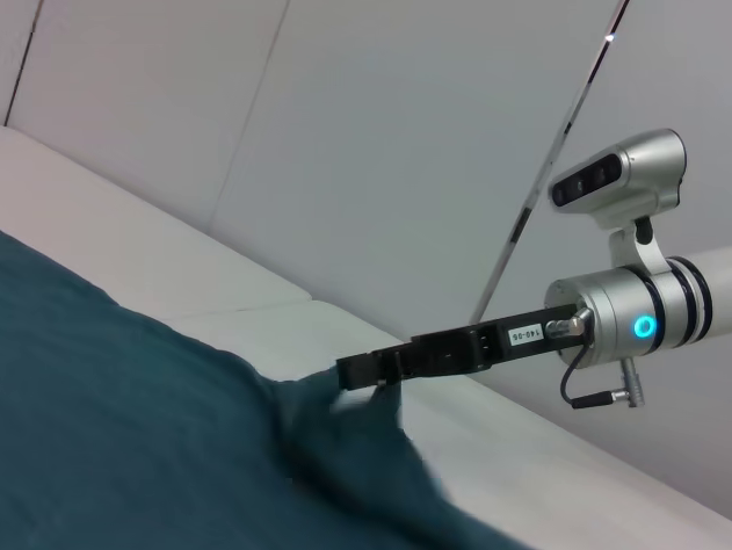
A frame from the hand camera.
From the camera, how far is the shirt at (124, 425)? approx. 16.3 inches
I'd like the distance from the camera to point (497, 454). approx. 24.6 inches
What's the range from the camera to point (321, 34)? approx. 34.8 inches
